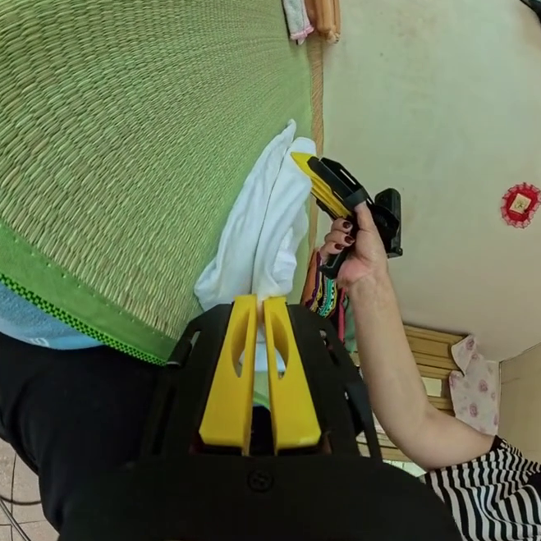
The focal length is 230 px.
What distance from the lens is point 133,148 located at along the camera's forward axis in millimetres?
104

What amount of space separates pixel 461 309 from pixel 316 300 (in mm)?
1413

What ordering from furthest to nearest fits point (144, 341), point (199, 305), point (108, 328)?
point (199, 305) > point (144, 341) > point (108, 328)

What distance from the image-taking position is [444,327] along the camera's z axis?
73.16 inches

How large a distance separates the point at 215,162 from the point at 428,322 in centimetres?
237.2

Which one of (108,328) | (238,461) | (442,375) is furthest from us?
(442,375)

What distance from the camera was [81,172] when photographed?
0.077m

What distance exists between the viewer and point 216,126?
0.614 feet

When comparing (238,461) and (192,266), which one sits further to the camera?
(192,266)

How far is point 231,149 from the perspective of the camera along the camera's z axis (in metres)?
0.225

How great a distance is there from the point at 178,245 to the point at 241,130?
0.558 ft

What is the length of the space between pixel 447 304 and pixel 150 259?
7.058 feet

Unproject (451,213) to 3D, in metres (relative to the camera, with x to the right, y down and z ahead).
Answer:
(0.991, -0.347, 1.036)

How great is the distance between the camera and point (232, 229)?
0.718ft

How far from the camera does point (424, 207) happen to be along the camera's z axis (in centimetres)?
108.6

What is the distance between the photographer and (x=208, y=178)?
191mm

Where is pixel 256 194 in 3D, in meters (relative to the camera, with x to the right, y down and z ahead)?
(-0.016, -0.091, 0.267)

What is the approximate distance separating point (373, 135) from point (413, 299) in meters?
1.365

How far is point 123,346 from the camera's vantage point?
11.1 cm

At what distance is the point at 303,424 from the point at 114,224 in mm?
122

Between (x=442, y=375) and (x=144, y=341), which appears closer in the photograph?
(x=144, y=341)

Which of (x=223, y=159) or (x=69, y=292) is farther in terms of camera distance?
(x=223, y=159)

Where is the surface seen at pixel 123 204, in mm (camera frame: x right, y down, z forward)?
(-76, -37, 105)
